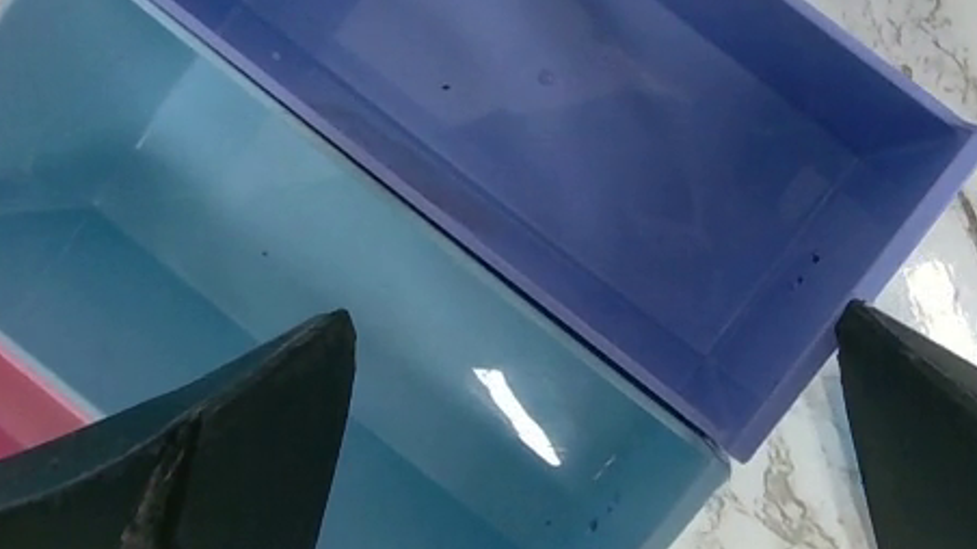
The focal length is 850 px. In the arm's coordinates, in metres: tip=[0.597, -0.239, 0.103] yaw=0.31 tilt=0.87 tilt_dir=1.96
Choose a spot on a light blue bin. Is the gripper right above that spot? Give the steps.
Light blue bin: at (106, 193)
Spot straight below the gripper: (618, 297)
Error right in the picture ≈ -0.146 m
Error up in the picture ≈ 0.027 m
Picture right, in the arm's axes = (cos(yaw), sin(yaw)) = (cos(0.31), sin(0.31)) = (0.952, 0.305)
Picture up, in the arm's axes = (-sin(yaw), cos(yaw)) = (-0.305, 0.952)
Move = error right * picture right + error up * picture up = -0.146 * (0.952, 0.305) + 0.027 * (-0.305, 0.952) = (-0.147, -0.019) m
Target = tip + move = (0.597, -0.239) + (-0.147, -0.019) = (0.450, -0.258) m
Length of the move = sqrt((-0.147)^2 + (-0.019)^2) = 0.148 m
Lined up (within 0.02 m)? 0.148 >= 0.02, so no
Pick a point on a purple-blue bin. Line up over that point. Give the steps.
Purple-blue bin: at (601, 100)
Spot straight below the gripper: (618, 297)
Error right in the picture ≈ -0.006 m
Error up in the picture ≈ 0.050 m
Picture right, in the arm's axes = (cos(yaw), sin(yaw)) = (cos(0.31), sin(0.31)) = (0.952, 0.305)
Picture up, in the arm's axes = (-sin(yaw), cos(yaw)) = (-0.305, 0.952)
Move = error right * picture right + error up * picture up = -0.006 * (0.952, 0.305) + 0.050 * (-0.305, 0.952) = (-0.021, 0.046) m
Target = tip + move = (0.597, -0.239) + (-0.021, 0.046) = (0.576, -0.193) m
Length of the move = sqrt((-0.021)^2 + 0.046^2) = 0.051 m
Lined up to begin with (within 0.02 m)? 0.051 >= 0.02, so no
